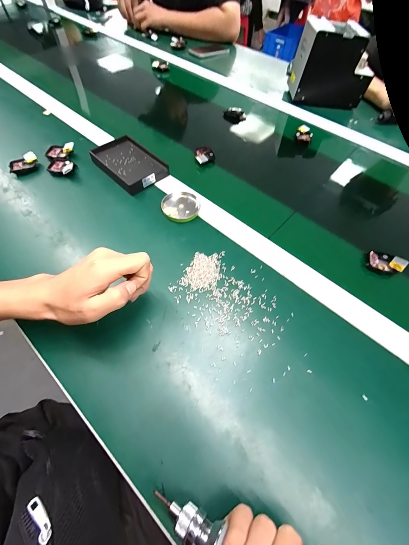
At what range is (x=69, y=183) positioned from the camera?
0.432 metres

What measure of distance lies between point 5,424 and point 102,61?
1.098 meters

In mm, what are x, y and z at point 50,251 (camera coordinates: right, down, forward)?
(-235, -32, 353)

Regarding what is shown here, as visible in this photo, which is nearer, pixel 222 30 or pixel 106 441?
pixel 106 441

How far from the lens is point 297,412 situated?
10.22 inches

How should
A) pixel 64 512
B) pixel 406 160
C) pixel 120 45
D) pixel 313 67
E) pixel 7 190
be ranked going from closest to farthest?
pixel 64 512, pixel 7 190, pixel 406 160, pixel 313 67, pixel 120 45

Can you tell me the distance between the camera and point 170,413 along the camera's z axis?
0.826 ft

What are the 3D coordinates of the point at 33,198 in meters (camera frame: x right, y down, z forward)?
(-0.299, -0.130, 0.405)

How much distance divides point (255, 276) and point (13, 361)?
43.01 inches

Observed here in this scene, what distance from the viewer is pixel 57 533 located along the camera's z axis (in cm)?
23.8

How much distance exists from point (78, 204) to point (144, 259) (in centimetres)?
24.9

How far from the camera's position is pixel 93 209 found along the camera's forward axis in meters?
0.394

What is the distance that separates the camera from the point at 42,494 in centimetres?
25.9

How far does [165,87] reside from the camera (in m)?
1.047

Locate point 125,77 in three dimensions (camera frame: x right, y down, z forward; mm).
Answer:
(-315, -780, 923)

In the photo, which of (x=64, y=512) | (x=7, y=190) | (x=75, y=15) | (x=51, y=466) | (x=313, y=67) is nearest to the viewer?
(x=64, y=512)

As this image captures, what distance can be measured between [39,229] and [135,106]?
998mm

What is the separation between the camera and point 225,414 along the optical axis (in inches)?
9.95

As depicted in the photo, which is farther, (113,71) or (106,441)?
(113,71)

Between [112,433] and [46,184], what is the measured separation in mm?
426

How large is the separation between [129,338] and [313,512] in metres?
0.254

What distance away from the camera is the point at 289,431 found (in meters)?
0.250

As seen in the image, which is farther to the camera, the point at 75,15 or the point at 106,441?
the point at 75,15
